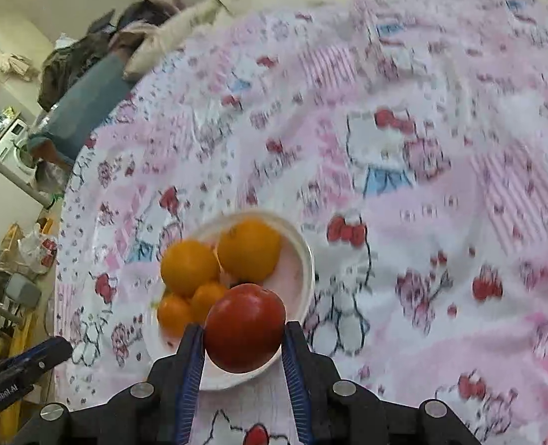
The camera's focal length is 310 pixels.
### Work out how far pixel (145, 311) is from the camera's viewpoint. (in centimeters) Number only.
31.6

### Which is closer to where the photo was taken from, pixel (200, 15) or pixel (272, 109)?
pixel (272, 109)

### distance from pixel (440, 144) to pixel (145, 311), in centimeters? Number only.
36.8

### How far into the scene is pixel (399, 325), counting from the camera, in centimeters? Number only.
22.2

### Estimate depth: pixel (1, 220). (in centimeters) Number only.
176.4

### What distance separates pixel (440, 144) from the camera, in centimeters? Number only.
27.8

